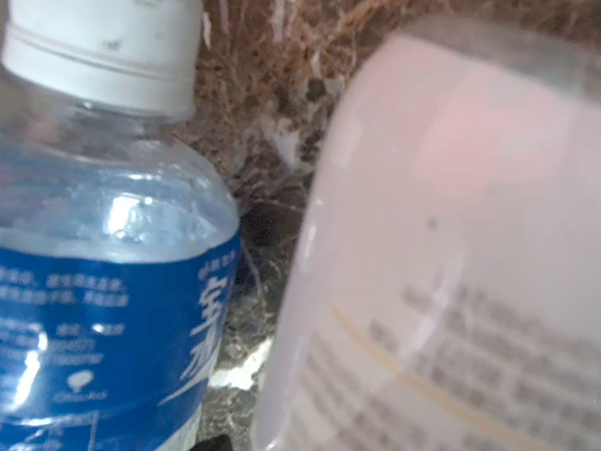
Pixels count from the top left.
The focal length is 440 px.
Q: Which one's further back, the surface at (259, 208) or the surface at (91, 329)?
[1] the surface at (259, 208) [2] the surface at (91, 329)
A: 1
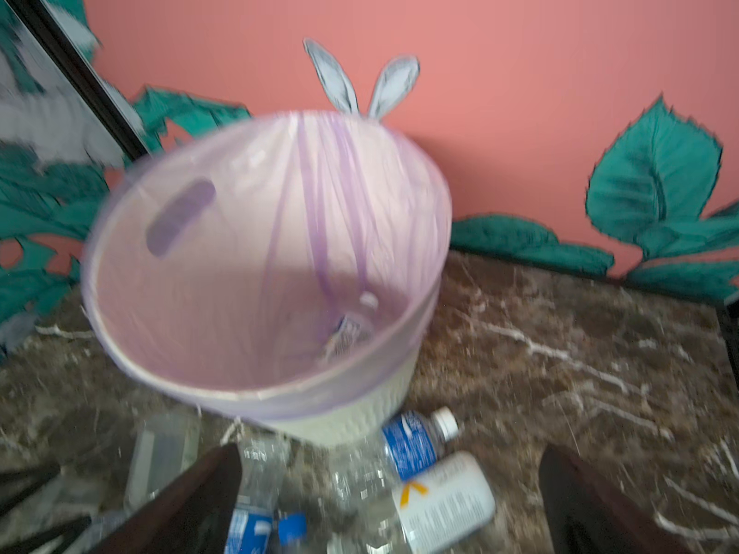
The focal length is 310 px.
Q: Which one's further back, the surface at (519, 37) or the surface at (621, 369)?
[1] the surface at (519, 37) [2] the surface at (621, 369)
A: 2
